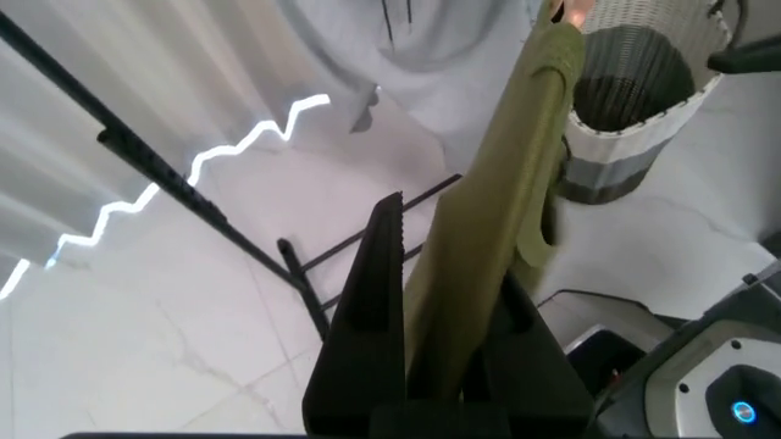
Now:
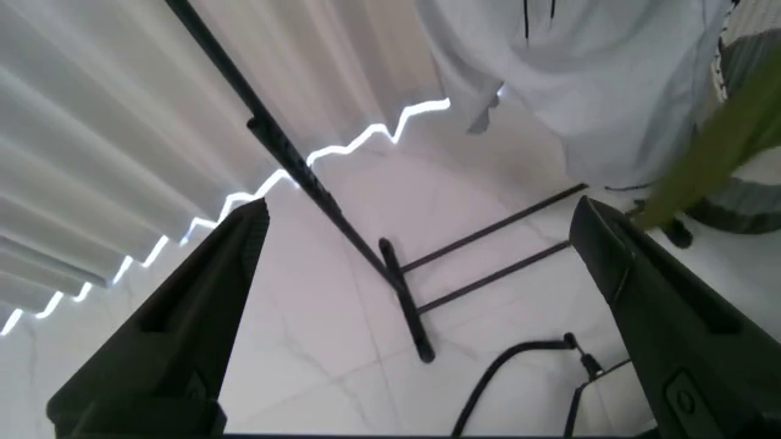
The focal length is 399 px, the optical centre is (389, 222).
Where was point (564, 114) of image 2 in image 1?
[433, 111]
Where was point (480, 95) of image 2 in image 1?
[357, 94]
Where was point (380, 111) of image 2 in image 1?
[267, 108]
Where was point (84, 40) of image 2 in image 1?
out of view
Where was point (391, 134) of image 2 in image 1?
[281, 131]
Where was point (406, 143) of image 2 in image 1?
[299, 139]
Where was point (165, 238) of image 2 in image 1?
[26, 263]
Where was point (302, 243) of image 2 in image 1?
[195, 252]
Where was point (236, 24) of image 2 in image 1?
[85, 17]
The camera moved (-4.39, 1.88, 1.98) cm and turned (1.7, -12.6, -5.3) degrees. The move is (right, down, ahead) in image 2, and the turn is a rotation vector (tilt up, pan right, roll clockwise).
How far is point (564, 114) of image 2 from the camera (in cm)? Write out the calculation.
Match in image 1: (433, 111)
Lens distortion: small
Corrected for the turn = (433, 111) rotated by (-1.7, 12.6, 5.3) degrees = (535, 127)
Shift in x = 535 - 564 = -29 px
Pixels from centre = 535 - 389 = 146 px
Depth = (focal length * move right - pixels from centre * move ahead) / shift = (399 * (-4.39) - 146 * 1.98) / (-29) = (-1751.61 - 289.08) / (-29) = -2040.69 / (-29) = 70.4 cm
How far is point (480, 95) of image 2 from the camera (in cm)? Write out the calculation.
Match in image 1: (357, 94)
Lens distortion: small
Corrected for the turn = (357, 94) rotated by (-1.7, 12.6, 5.3) degrees = (456, 107)
Shift in x = 456 - 480 = -24 px
Pixels from centre = 456 - 389 = 67 px
Depth = (focal length * move right - pixels from centre * move ahead) / shift = (399 * (-4.39) - 67 * 1.98) / (-24) = (-1751.61 - 132.66) / (-24) = -1884.27 / (-24) = 78.5 cm
